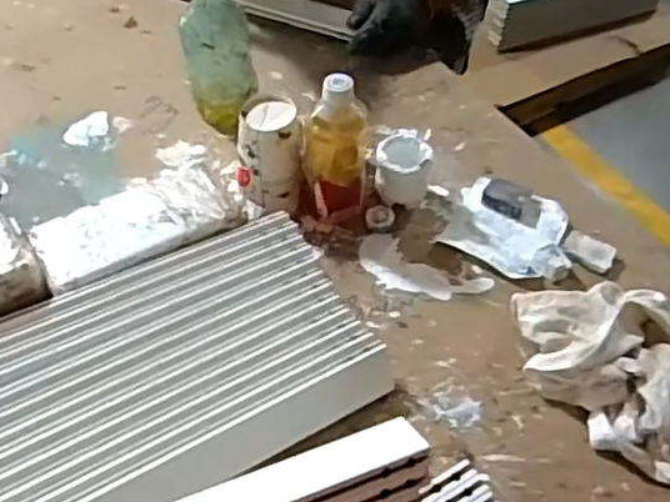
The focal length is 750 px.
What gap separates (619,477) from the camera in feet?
2.314

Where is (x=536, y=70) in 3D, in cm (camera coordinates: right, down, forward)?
(66.2, -59.4, 245.5)

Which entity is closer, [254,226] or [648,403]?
[648,403]

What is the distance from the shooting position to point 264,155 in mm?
817

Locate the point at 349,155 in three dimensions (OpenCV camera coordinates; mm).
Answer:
(15, -104, 806)

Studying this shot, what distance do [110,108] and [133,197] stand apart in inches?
10.15

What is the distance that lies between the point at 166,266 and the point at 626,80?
7.826ft

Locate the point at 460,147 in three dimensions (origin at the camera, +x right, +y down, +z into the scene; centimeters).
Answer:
(16.3, -13.4, 97.4)

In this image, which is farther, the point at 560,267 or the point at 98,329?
the point at 560,267

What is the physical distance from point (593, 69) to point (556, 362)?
2.039m

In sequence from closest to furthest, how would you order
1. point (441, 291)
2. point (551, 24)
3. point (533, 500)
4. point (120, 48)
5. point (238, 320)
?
point (533, 500)
point (238, 320)
point (441, 291)
point (120, 48)
point (551, 24)

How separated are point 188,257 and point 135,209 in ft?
0.279

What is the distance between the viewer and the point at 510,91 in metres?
2.337

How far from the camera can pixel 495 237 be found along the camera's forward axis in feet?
2.876

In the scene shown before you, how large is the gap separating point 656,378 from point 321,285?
32.3 centimetres

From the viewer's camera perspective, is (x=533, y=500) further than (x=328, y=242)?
No

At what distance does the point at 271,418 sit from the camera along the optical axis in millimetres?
678

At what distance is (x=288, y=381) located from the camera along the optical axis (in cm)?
69.9

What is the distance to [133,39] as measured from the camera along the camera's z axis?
110.6cm

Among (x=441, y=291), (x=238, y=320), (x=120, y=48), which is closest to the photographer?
(x=238, y=320)

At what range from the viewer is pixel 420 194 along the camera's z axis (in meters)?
0.892

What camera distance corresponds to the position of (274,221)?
814 millimetres

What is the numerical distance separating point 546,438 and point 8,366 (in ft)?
1.657
